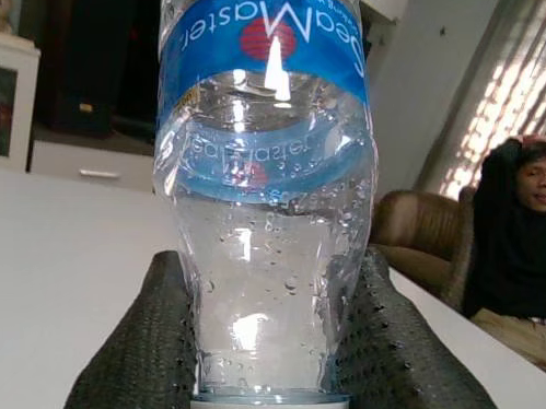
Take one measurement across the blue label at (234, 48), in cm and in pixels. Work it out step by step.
Real span ≈ 4.6 cm
Edges: (161, 57), (360, 35)
Apparent span = √((360 − 161)² + (57 − 35)²) = 200 px
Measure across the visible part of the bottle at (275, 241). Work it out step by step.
Real span ≈ 3.8 cm
Edges: (179, 241), (366, 241)
Apparent span = 366 − 179 = 187 px
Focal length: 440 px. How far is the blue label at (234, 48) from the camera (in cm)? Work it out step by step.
Distance = focal length × real span / apparent span = 440 × 4.6 / 200 = 10.1 cm
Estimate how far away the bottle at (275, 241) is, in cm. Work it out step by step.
Distance = focal length × real span / apparent span = 440 × 3.8 / 187 = 8.9 cm
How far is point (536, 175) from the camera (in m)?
1.072
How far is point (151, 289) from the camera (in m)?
0.084
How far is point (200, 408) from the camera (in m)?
0.071
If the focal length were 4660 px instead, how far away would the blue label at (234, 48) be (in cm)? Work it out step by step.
Distance = focal length × real span / apparent span = 4660 × 4.6 / 200 = 107.2 cm
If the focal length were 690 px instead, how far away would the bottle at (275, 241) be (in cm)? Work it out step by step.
Distance = focal length × real span / apparent span = 690 × 3.8 / 187 = 14.0 cm
